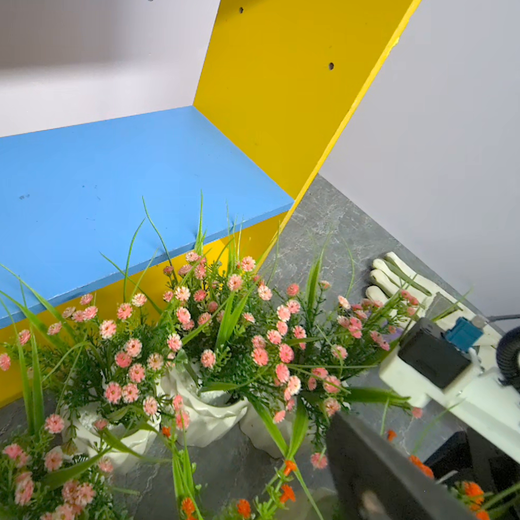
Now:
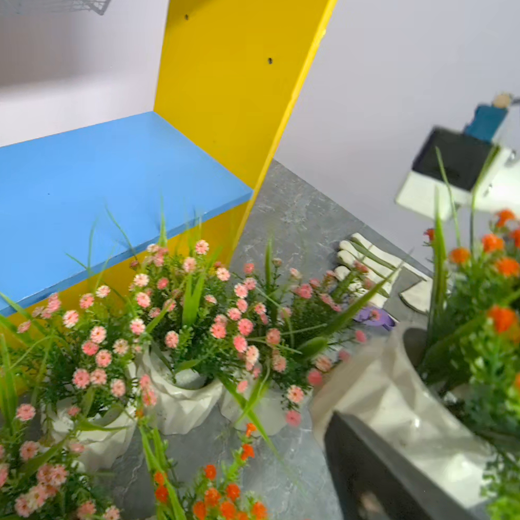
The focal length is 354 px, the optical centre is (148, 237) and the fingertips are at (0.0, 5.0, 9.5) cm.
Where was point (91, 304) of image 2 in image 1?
[129, 315]
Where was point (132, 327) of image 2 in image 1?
[169, 343]
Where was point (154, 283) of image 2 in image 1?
[192, 296]
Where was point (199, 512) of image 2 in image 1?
out of view
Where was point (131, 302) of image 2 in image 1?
[167, 314]
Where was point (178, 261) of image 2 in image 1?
[218, 274]
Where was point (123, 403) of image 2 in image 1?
[150, 419]
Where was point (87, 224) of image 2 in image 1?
[121, 223]
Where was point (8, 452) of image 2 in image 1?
[31, 461]
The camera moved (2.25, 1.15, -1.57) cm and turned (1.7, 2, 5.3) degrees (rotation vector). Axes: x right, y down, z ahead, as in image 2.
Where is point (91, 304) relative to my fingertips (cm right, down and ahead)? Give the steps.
Match in image 1: (129, 315)
Lens distortion: small
Corrected for the turn = (129, 315) rotated by (-1.7, -2, -5.3) degrees = (124, 328)
Disparity in x = 124 - 91 = 33 px
Pixels from centre = 124 - 148 = -24 px
Depth = (focal length · move right - pixels from centre · move ahead) / disparity = (354 · 2.25 - (-24) · (-1.57)) / 33 = (796.5 - 37.68) / 33 = 758.82 / 33 = 23.0 cm
Right of the camera ≈ -3.8 cm
Down from the camera ≈ 4.1 cm
Offset = (right, down, depth) - fingertips = (-3.8, 4.1, 23.0) - (0.0, 5.0, 9.5) = (-3.8, -0.9, 13.5) cm
Is that point where the fingertips would close? no
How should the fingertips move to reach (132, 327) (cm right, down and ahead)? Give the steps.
Match in image 1: (169, 343)
Lens distortion: small
Corrected for the turn = (169, 343) rotated by (-1.7, -2, -5.3) degrees = (167, 352)
Disparity in x = 167 - 132 = 35 px
Pixels from centre = 167 - 148 = 19 px
Depth = (focal length · move right - pixels from centre · move ahead) / disparity = (354 · 2.25 - 19 · (-1.57)) / 35 = (796.5 - (-29.83)) / 35 = 826.33 / 35 = 23.6 cm
Right of the camera ≈ -1.1 cm
Down from the camera ≈ 5.6 cm
Offset = (right, down, depth) - fingertips = (-1.1, 5.6, 23.6) - (0.0, 5.0, 9.5) = (-1.1, 0.6, 14.1) cm
Is that point where the fingertips would close? no
